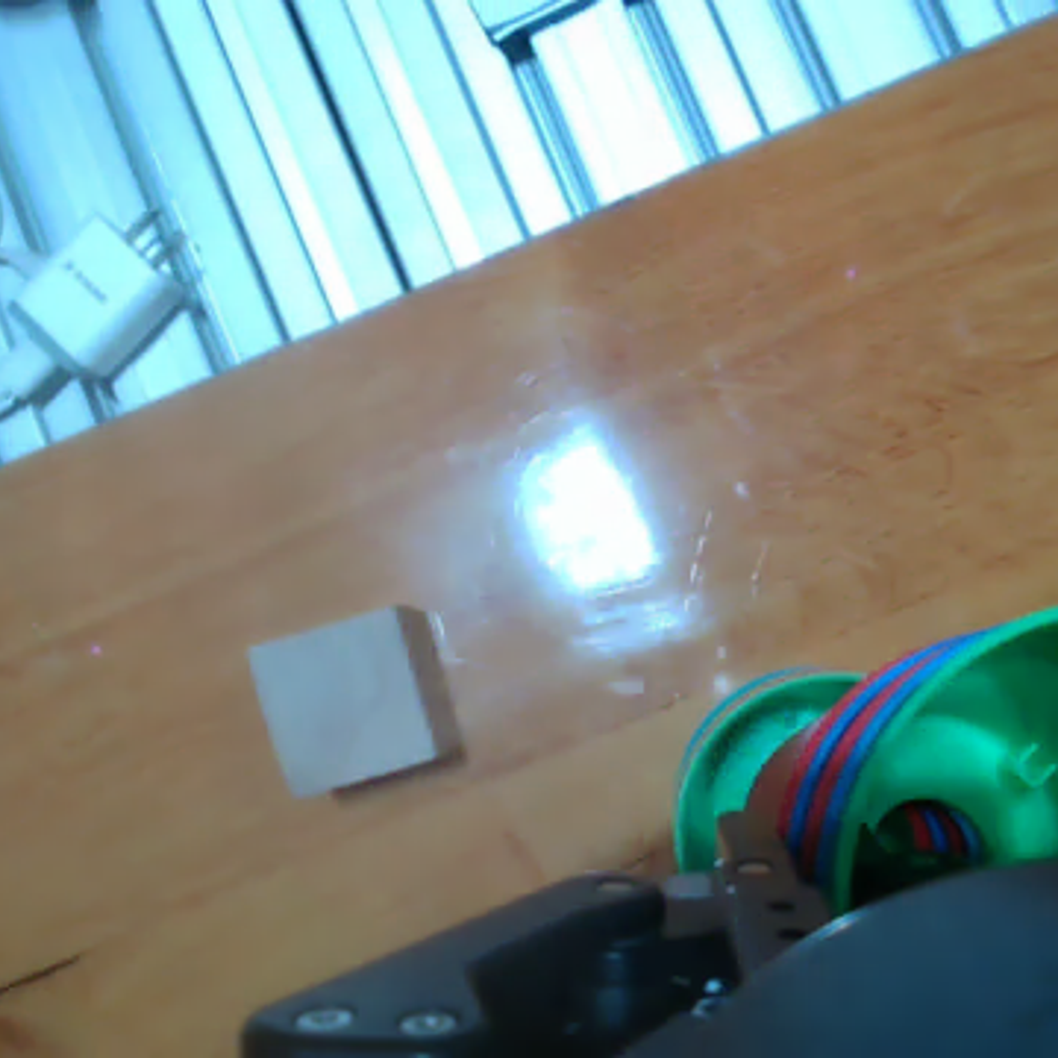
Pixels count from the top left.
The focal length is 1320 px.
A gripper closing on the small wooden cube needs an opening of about 5.6 centimeters.
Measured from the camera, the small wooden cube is 40.0 centimeters away.
